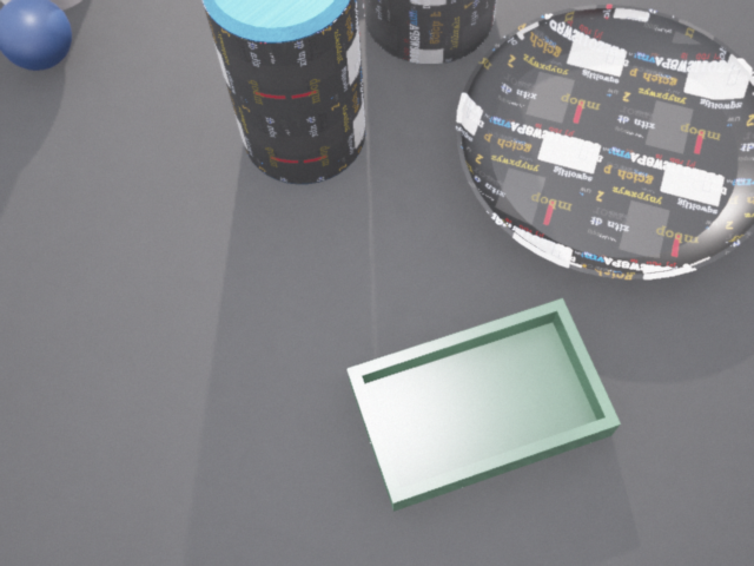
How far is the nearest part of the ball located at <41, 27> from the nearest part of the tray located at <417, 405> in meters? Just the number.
0.243
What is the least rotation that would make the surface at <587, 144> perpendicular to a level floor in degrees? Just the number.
90
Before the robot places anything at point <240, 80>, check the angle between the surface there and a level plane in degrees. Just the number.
90
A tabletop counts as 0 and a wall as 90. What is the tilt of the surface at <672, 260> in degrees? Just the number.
38
